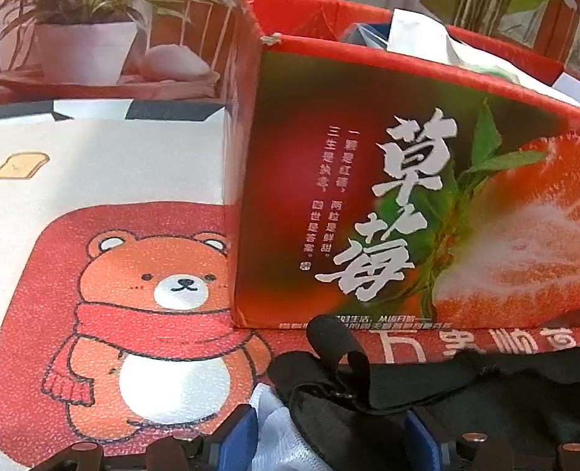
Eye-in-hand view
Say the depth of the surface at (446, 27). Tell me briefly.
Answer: Close to 33.0 centimetres.
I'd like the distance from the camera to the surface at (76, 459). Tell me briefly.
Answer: Close to 8.1 centimetres.
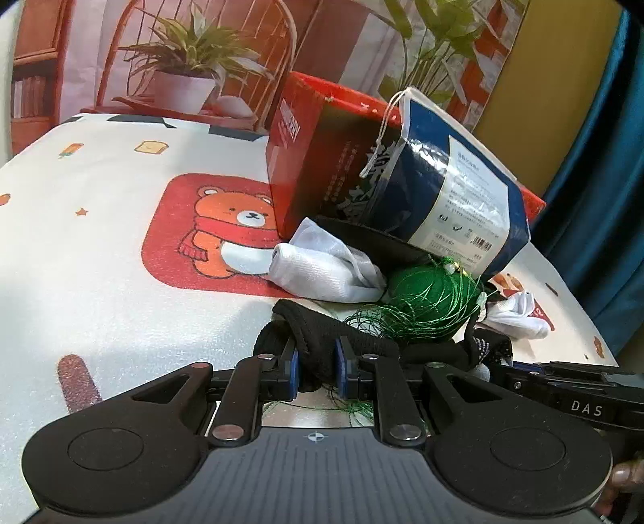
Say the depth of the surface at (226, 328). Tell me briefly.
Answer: Close to 17.5 centimetres.
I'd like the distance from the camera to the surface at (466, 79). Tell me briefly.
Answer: Close to 55.4 centimetres.
